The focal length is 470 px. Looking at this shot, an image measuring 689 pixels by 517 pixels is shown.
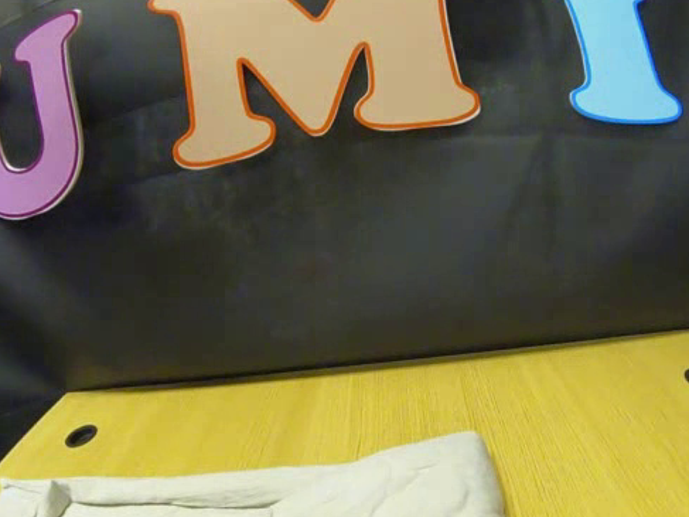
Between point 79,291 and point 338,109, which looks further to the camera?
point 79,291

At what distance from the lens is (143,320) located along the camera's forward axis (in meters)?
0.57

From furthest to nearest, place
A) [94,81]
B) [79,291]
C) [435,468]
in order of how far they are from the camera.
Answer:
[79,291] → [94,81] → [435,468]

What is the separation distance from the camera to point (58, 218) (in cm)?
51.3

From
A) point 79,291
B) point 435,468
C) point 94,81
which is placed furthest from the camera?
point 79,291

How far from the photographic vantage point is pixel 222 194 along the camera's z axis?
1.693 ft

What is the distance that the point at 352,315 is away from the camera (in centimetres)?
56.4

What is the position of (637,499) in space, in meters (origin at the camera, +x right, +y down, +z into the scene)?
(0.247, 0.218, 0.274)

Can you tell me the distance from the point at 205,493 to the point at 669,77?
31.18 inches

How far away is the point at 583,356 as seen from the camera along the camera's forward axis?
53.9cm

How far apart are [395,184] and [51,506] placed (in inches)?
21.72

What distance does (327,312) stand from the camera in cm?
56.3

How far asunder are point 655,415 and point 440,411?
0.25 metres

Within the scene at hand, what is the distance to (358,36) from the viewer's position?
46.5cm

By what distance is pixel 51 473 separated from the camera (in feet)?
1.39

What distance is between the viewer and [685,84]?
0.46 meters

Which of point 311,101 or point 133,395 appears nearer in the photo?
point 311,101

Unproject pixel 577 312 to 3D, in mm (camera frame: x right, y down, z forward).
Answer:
(308, 69, 545)

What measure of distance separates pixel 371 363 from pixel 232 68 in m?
0.46

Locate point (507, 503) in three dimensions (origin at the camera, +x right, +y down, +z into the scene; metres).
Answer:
(0.136, 0.230, 0.314)

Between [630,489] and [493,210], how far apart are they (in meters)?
0.37

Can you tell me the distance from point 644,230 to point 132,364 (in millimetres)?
734

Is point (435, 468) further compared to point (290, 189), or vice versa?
point (290, 189)
